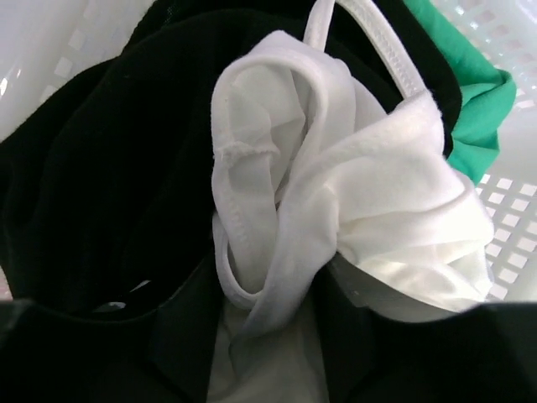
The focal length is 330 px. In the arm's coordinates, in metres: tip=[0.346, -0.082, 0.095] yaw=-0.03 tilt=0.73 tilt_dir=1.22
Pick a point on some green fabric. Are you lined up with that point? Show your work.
Green fabric: pixel (487, 87)
Spot straight below the gripper: (266, 244)
Error right in the picture ≈ 0.105 m
Error up in the picture ≈ 0.070 m
Picture right, in the arm's axes = (cos(yaw), sin(yaw)) = (cos(-0.03), sin(-0.03)) = (1.000, -0.030)
Picture up, in the arm's axes = (-sin(yaw), cos(yaw)) = (0.030, 1.000)
Move = error right × picture right + error up × picture up = 0.105 × (1.000, -0.030) + 0.070 × (0.030, 1.000) = (0.107, 0.067) m
Goal = tip + move = (0.346, -0.082) + (0.107, 0.067) = (0.453, -0.015) m
Length of the move = √(0.107² + 0.067²) = 0.126 m
Lined up (within 0.02 m)? 0.126 ≥ 0.02, so no
